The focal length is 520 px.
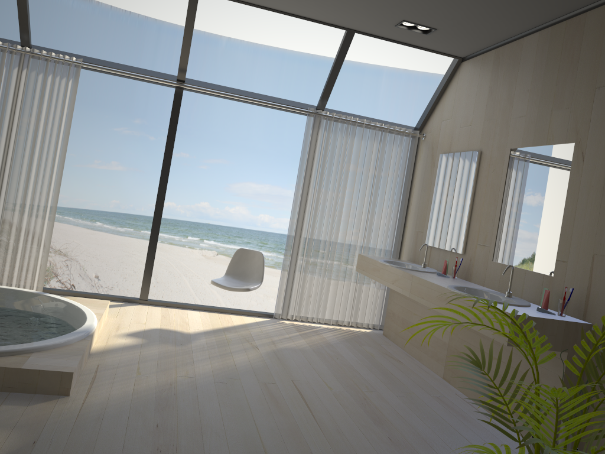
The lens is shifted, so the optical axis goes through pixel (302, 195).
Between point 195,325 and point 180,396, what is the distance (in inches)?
60.7

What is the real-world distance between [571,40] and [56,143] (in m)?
4.15

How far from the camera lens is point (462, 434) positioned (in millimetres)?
3065

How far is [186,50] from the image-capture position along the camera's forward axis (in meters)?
4.67

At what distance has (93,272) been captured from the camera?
14.3m

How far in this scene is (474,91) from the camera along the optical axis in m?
4.59

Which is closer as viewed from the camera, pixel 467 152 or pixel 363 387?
pixel 363 387

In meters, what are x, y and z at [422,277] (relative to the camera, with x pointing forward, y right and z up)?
(3.94, 0.91, -0.62)

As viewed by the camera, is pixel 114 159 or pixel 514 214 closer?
pixel 514 214

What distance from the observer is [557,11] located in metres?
3.57

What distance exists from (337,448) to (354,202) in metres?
2.90

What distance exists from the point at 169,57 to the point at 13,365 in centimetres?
1318

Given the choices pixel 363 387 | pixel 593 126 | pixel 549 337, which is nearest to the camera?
pixel 549 337

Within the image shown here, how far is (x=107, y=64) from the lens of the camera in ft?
15.6

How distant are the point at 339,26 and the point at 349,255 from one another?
7.22 feet

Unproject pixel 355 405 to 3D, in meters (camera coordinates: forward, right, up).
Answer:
(3.23, 0.33, -1.30)

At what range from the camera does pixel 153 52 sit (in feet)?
47.9

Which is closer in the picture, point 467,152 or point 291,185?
point 467,152

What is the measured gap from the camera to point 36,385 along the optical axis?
2658mm

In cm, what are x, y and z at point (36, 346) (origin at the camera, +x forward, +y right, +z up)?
(289, -147, -84)

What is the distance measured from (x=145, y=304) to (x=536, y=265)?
3.37 metres

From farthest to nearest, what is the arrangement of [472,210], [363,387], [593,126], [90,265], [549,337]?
[90,265]
[472,210]
[363,387]
[593,126]
[549,337]

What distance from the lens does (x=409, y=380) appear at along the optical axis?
3.92 metres
